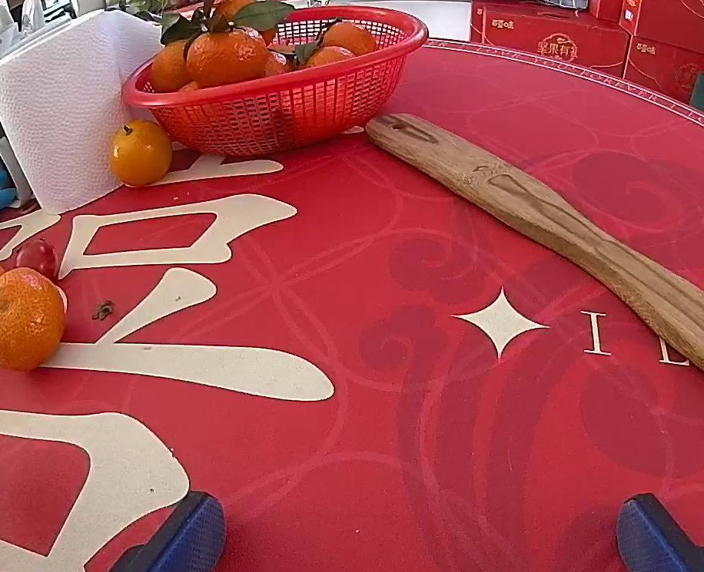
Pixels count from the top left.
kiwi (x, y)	not in view
distance between the long wooden stick near (685, 312) and the point at (502, 401)	7.5 centimetres
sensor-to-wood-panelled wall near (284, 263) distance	no wood-panelled wall in view
the point at (144, 28) depth from viewpoint	25.1 centimetres
red basket position in the image	(277, 112)
